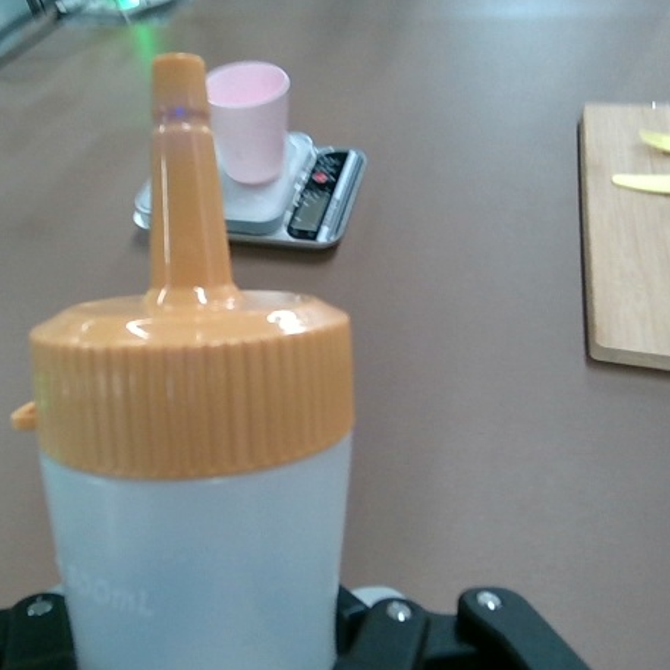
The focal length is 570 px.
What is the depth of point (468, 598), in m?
0.103
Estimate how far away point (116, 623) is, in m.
0.080
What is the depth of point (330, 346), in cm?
8.5
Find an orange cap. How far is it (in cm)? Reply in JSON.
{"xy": [200, 377], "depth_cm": 7.1}
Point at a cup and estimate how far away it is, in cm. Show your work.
Location: (248, 91)
Edges: (248, 62), (248, 183)
Apparent size = 183 - 62 = 121 px
Actual size ≈ 10.4 cm
Depth = focal length · actual size / apparent size = 570 · 10.4 / 121 = 49.0 cm
